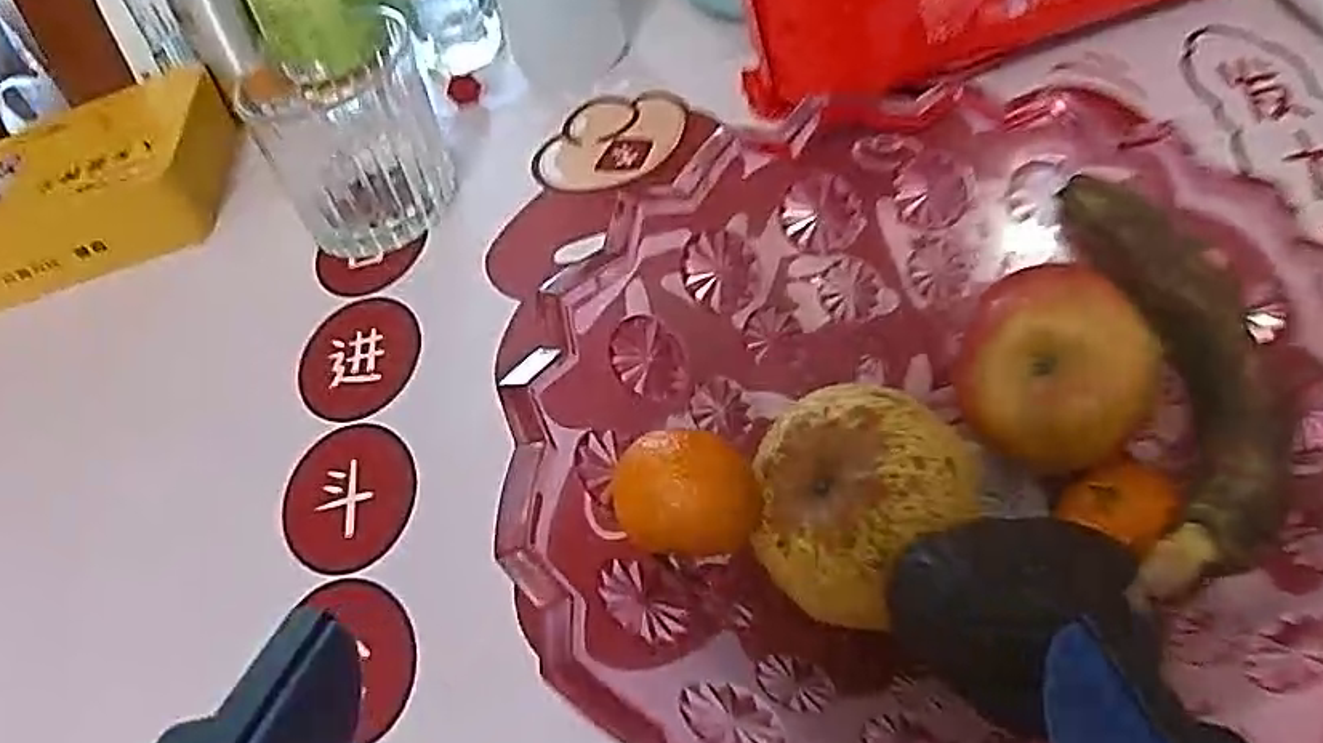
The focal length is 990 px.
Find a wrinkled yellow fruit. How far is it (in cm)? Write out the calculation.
Position in the image: (860, 474)
Edge pixels: (780, 588), (925, 407)
Apparent size = sqrt((925 - 780)^2 + (588 - 407)^2) = 232 px
True size ≈ 6.4 cm
Depth = focal length * true size / apparent size = 990 * 6.4 / 232 = 27.3 cm
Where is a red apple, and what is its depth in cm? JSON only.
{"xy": [1057, 372], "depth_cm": 27.8}
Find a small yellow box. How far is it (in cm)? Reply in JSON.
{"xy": [114, 184], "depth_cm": 42.4}
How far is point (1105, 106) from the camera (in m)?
0.432
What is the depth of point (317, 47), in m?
0.460
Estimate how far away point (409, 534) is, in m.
0.337
